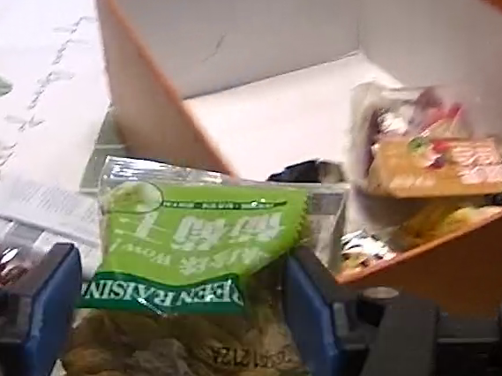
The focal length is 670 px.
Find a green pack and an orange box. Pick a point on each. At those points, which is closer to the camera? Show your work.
Green pack: pixel (182, 246), depth ≈ 13.7 cm
Orange box: pixel (236, 51), depth ≈ 49.5 cm
Compare the depths: 13.7 < 49.5
Closer: green pack
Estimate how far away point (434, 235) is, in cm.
30.5
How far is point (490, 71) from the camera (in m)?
0.385
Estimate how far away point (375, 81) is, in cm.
50.4
